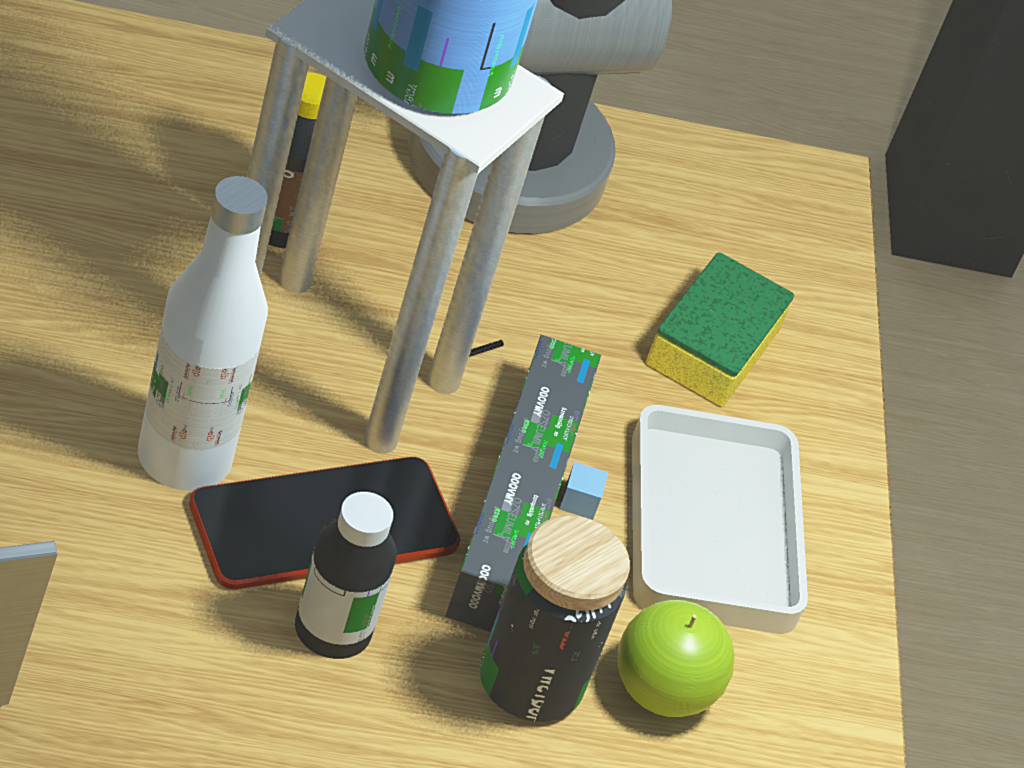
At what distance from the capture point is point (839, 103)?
348.4cm

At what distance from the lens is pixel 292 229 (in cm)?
189.8

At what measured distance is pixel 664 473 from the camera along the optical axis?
1.896m

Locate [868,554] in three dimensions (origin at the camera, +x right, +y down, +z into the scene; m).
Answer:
(0.232, 0.111, 1.892)

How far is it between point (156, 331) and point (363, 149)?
239mm

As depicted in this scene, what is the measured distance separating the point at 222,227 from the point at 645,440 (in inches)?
14.30

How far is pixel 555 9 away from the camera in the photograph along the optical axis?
6.199ft

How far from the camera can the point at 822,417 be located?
1.965m

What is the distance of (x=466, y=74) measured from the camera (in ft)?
5.428

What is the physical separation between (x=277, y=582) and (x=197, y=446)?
3.78 inches

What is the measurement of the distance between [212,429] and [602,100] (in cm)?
169.4

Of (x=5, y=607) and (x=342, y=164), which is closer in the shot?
(x=5, y=607)

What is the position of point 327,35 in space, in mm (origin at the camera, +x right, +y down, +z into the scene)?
(-108, -204, 1706)

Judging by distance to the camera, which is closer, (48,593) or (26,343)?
(48,593)

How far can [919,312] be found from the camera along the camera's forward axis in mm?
3273

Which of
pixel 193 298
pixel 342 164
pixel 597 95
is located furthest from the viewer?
pixel 597 95

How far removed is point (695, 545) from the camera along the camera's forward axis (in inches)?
73.25
